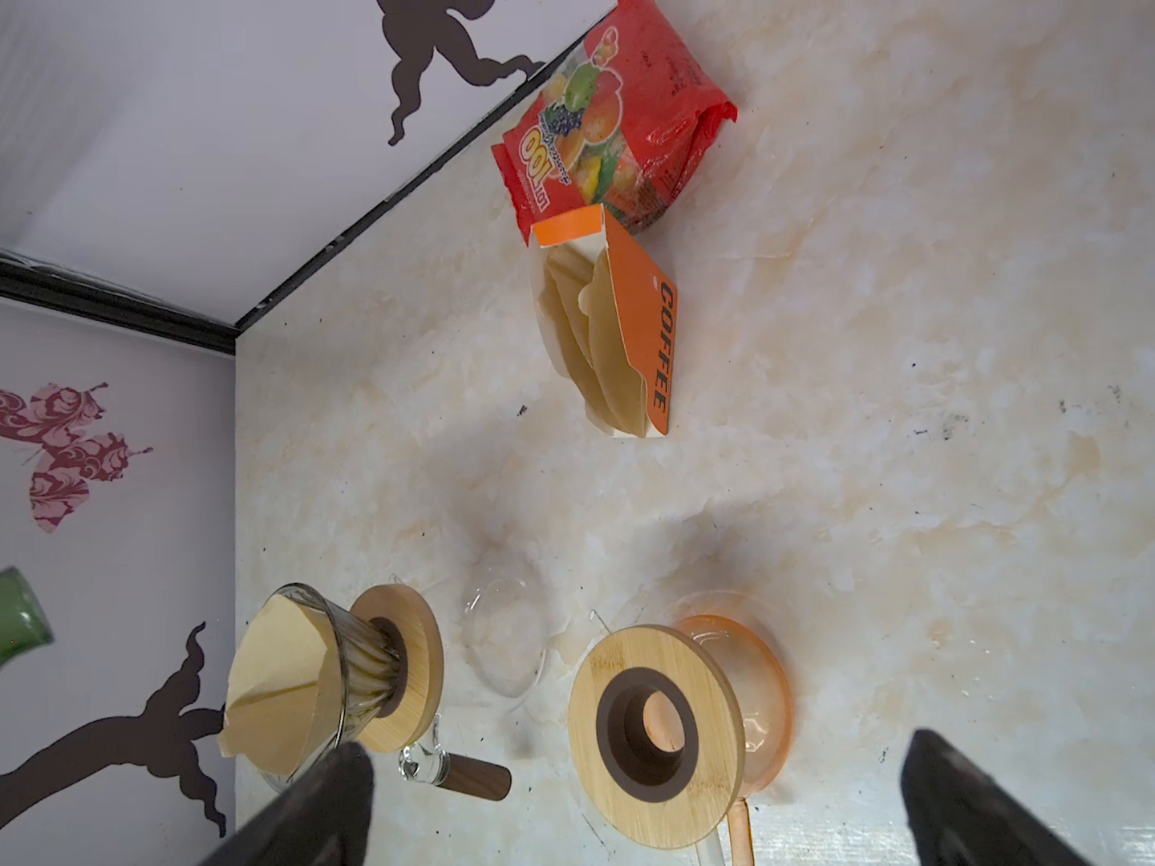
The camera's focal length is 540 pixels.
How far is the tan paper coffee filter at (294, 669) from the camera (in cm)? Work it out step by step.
Actual size ≈ 9.4 cm
Opposite edges: (255, 766), (317, 614)
Apparent size = sqrt((317 - 255)^2 + (766 - 614)^2) = 164 px
Depth = focal length * actual size / apparent size = 540 * 9.4 / 164 = 31.0 cm
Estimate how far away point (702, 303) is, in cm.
40.3
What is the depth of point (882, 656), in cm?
31.4
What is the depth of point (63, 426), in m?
0.673
